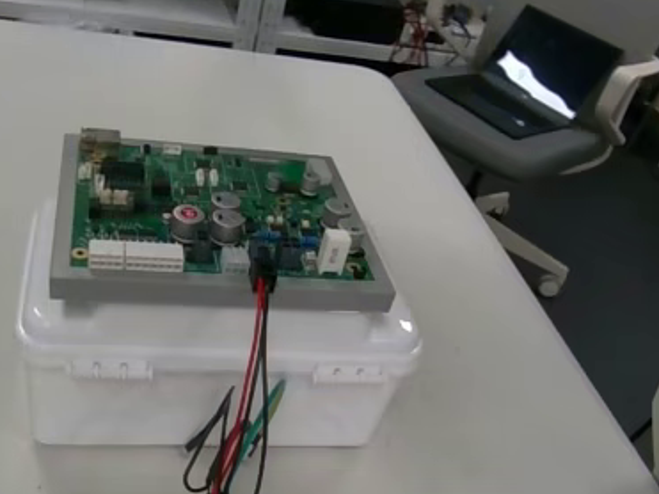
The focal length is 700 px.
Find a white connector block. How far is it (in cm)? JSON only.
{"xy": [135, 254], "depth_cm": 37.5}
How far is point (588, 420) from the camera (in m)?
0.573
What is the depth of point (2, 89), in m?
0.826
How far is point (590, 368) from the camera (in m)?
1.777
